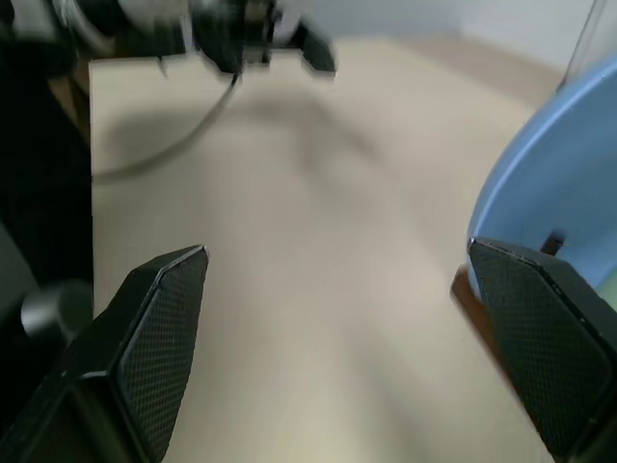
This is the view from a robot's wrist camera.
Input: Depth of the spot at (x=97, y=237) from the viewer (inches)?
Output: 13.2
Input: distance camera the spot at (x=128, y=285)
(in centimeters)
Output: 7.2
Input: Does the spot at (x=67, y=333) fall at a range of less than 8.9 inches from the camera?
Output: No.
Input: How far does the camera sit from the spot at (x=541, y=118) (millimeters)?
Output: 154
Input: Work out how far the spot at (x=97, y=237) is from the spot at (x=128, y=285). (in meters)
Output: 0.302
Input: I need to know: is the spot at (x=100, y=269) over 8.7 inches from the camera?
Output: Yes.
